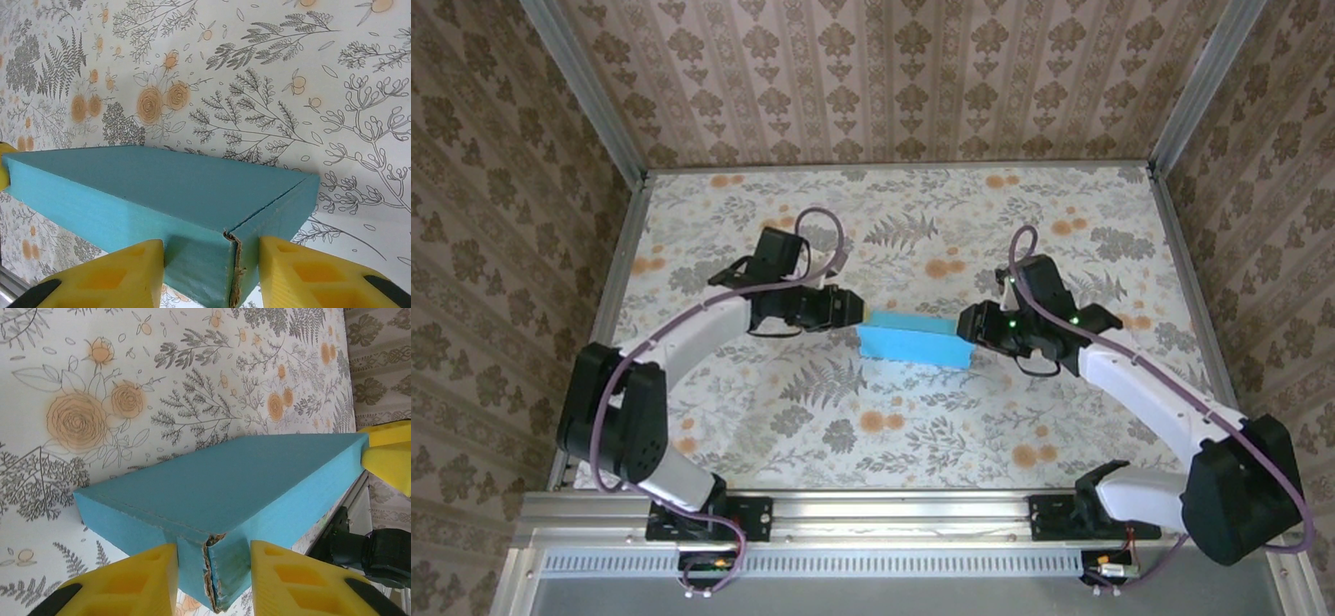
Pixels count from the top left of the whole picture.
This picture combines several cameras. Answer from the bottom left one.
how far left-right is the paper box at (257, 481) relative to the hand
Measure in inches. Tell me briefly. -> Measured left/right from the fingertips, the paper box at (257, 481) sits 1.0in to the right.
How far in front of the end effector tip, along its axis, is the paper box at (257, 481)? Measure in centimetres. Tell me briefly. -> To be level with the paper box at (257, 481), the gripper must still advance 4.6cm.
